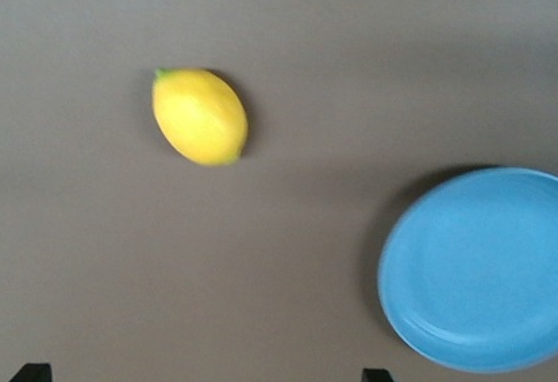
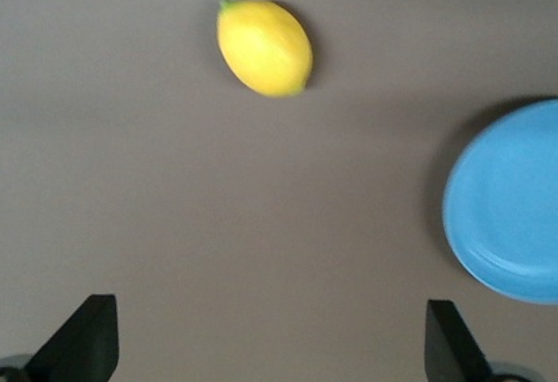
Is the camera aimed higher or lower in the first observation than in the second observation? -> Higher
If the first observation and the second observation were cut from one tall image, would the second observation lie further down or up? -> Down
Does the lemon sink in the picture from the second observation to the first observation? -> Yes
